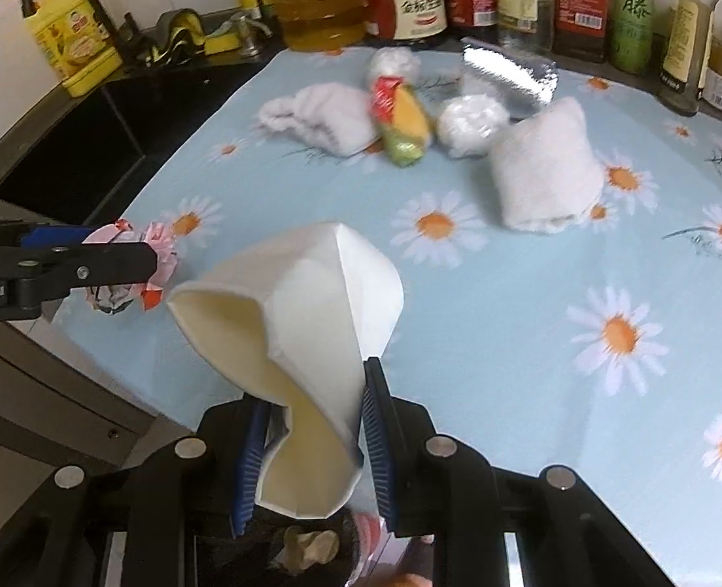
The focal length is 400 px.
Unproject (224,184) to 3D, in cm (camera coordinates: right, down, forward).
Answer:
(-10.9, -8.7, 30.2)

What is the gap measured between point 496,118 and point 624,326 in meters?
0.16

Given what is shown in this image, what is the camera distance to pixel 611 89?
0.31m

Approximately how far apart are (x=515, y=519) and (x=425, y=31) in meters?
0.45

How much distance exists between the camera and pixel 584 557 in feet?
0.16

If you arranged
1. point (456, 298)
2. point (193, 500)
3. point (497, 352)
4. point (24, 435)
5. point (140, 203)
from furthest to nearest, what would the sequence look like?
1. point (24, 435)
2. point (140, 203)
3. point (456, 298)
4. point (497, 352)
5. point (193, 500)

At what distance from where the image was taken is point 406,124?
262mm

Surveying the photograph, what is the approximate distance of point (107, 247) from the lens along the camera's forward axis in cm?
14.4

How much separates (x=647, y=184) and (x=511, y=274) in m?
0.15

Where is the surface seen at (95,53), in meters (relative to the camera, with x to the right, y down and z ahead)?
(-0.472, -0.439, 0.514)

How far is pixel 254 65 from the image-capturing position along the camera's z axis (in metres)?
0.44

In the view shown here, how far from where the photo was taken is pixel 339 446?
0.10 metres

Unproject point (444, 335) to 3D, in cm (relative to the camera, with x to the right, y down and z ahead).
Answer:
(4.4, 2.2, 20.7)

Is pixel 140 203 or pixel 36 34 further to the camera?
pixel 36 34

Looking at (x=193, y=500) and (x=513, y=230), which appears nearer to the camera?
(x=193, y=500)

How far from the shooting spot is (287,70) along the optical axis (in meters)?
0.40

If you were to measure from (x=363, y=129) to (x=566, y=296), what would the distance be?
0.18m

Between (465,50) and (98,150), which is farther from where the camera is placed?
(98,150)

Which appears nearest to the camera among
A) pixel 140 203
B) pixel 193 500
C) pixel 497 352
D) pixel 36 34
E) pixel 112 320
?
pixel 193 500

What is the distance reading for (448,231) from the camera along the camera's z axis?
0.24 m

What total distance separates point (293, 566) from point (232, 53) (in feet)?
2.44

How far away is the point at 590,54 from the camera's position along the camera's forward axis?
0.34 m

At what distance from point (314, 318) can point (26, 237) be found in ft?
0.56
